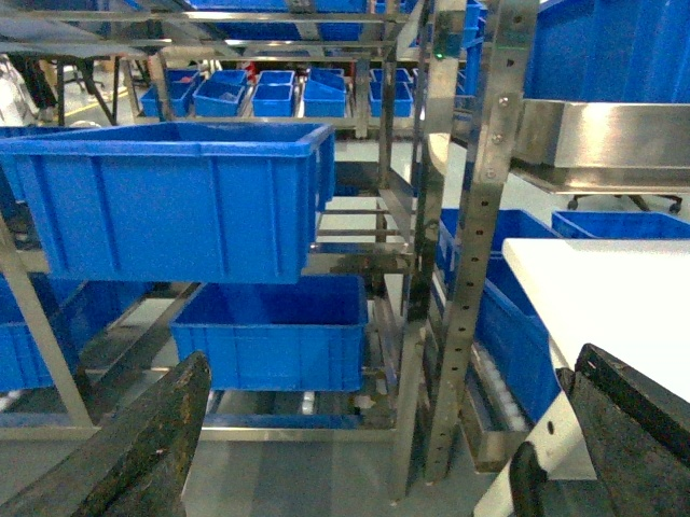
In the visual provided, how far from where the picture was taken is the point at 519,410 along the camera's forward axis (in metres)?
0.861

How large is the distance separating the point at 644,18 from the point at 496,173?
0.250m

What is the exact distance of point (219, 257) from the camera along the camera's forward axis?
0.523 metres

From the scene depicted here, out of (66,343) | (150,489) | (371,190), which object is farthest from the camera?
(371,190)

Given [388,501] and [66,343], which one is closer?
[66,343]

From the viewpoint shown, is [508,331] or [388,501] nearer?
[508,331]

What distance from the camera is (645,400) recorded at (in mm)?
78

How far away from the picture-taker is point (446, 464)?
3.359 ft

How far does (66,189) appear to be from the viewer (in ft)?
1.625

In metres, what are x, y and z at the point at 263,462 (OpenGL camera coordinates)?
(-0.238, -0.508, -1.136)

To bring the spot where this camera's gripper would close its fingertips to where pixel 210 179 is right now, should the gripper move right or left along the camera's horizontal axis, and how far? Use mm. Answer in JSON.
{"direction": "left", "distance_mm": 168}

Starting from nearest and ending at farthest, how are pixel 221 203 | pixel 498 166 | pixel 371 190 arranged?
pixel 221 203, pixel 498 166, pixel 371 190

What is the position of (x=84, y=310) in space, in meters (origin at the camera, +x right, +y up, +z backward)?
(-0.720, -0.112, -1.157)

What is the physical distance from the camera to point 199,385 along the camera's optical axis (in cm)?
9.5

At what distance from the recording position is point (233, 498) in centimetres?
104.8

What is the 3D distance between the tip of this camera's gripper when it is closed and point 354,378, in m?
0.907

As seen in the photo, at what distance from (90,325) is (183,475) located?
51.04 inches

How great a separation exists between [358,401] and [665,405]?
1263mm

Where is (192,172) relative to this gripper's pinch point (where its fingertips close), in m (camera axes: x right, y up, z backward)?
(-0.189, 0.130, -0.385)

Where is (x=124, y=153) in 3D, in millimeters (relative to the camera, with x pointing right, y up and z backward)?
(-245, 124, -463)

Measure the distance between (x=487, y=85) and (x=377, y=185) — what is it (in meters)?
0.772

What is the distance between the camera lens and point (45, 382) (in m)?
0.977

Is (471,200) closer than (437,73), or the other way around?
(437,73)

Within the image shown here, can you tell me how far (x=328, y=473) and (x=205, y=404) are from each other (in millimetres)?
1125

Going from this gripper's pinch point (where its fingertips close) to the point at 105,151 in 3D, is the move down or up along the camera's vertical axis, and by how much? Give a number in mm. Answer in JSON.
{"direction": "up", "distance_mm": 149}

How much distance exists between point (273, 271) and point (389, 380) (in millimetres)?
621

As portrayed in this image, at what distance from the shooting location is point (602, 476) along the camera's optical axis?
0.302 feet
